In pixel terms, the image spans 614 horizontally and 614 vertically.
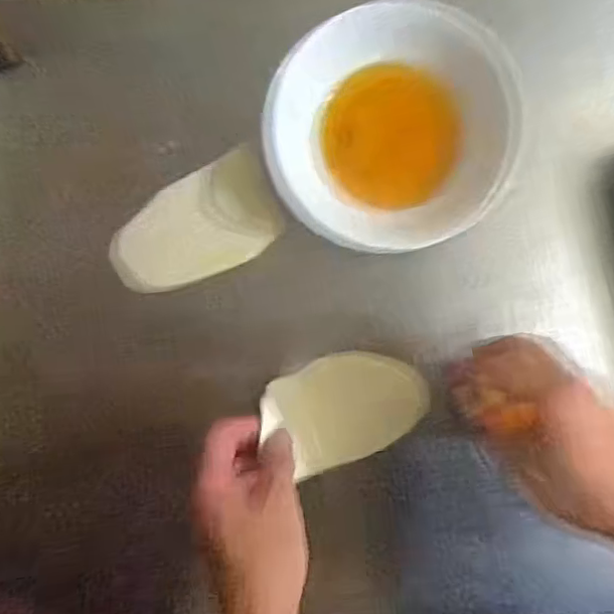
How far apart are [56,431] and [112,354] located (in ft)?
0.37

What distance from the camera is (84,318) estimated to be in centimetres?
75.3

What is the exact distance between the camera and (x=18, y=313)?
697 mm

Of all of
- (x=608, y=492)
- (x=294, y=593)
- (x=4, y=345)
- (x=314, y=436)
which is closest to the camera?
(x=608, y=492)

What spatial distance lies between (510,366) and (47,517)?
59.4 centimetres

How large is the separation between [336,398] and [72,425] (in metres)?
0.39

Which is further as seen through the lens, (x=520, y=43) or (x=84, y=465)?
(x=84, y=465)

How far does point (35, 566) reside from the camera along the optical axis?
718mm

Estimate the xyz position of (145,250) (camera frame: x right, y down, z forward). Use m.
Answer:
(-0.146, -0.052, 0.543)

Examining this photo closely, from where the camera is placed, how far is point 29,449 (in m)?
0.71

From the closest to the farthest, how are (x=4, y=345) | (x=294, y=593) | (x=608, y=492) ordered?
(x=608, y=492) → (x=294, y=593) → (x=4, y=345)

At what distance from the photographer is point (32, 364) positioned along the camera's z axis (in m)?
0.72

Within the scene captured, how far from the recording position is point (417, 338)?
63.3 centimetres

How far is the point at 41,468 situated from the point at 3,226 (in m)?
0.29

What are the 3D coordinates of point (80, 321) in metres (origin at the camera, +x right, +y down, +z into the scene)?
(-0.283, 0.018, 0.750)

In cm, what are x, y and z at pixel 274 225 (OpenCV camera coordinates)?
(-3.1, -7.5, 55.9)

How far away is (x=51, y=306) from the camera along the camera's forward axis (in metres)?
0.73

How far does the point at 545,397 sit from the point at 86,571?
0.62m

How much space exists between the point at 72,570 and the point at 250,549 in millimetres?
477

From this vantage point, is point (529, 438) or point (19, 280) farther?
point (19, 280)

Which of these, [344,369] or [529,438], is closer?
[529,438]

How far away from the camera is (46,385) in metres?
0.73

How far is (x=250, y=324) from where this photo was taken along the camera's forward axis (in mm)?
895
